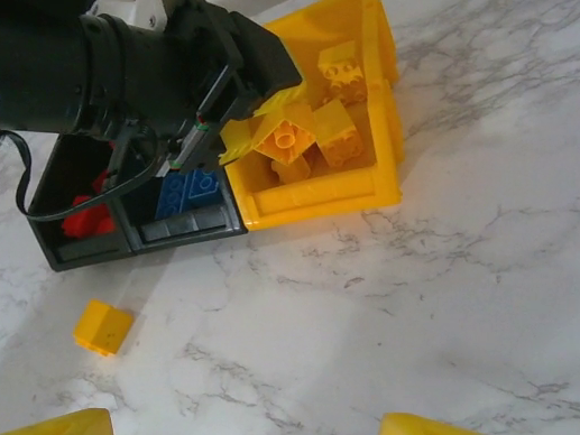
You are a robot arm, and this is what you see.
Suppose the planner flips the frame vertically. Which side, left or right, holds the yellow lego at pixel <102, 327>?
Left.

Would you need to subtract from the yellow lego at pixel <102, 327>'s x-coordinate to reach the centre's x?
No.

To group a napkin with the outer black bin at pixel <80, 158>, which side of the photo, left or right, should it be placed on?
Left.

